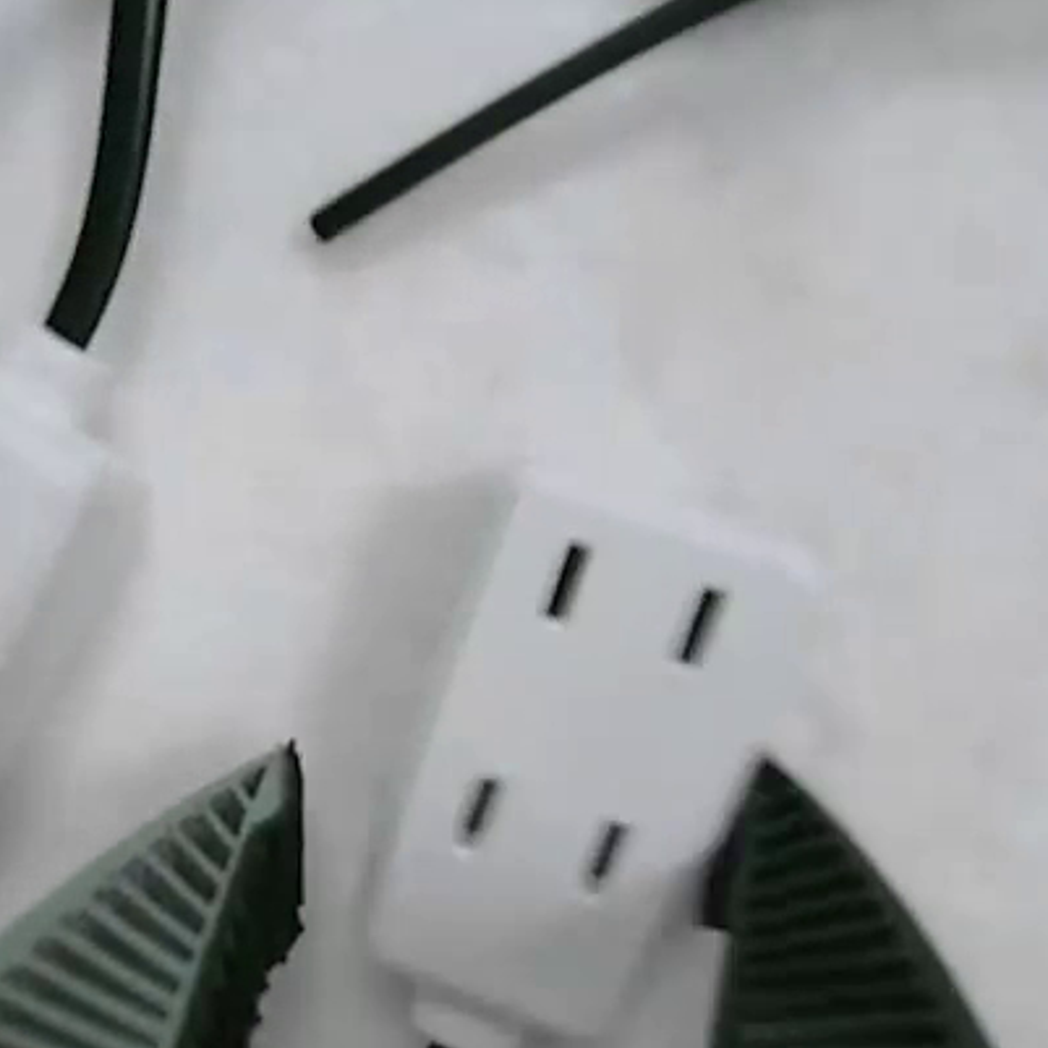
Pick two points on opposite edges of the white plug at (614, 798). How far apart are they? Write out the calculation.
Real size ≈ 2.9 cm
Opposite edges: (430, 737), (717, 833)
Size in the image = √((717 - 430)² + (833 - 737)²) = 303 px
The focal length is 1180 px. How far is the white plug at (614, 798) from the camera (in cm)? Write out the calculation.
Distance = focal length · real size / size in the image = 1180 · 2.9 / 303 = 11.3 cm
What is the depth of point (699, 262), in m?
0.12
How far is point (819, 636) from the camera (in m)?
0.12
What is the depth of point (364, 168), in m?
0.13
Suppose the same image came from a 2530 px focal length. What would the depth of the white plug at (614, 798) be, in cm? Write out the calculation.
Distance = focal length · real size / size in the image = 2530 · 2.9 / 303 = 24.2 cm
